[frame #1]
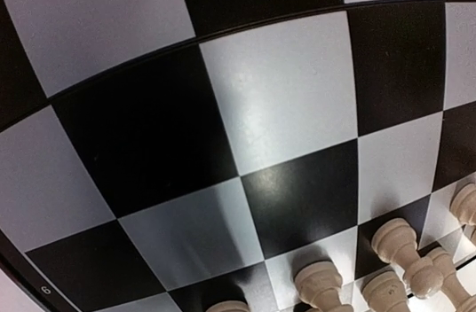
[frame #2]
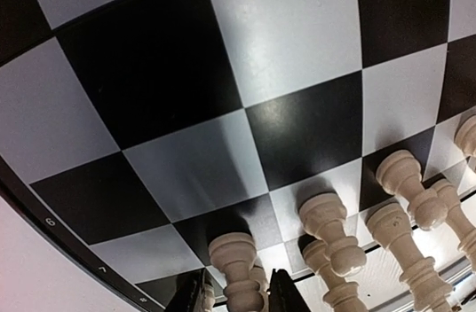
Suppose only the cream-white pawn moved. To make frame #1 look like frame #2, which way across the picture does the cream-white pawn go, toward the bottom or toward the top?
Toward the top.

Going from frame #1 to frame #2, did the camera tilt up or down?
Down.

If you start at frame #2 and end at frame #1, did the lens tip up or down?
Up.

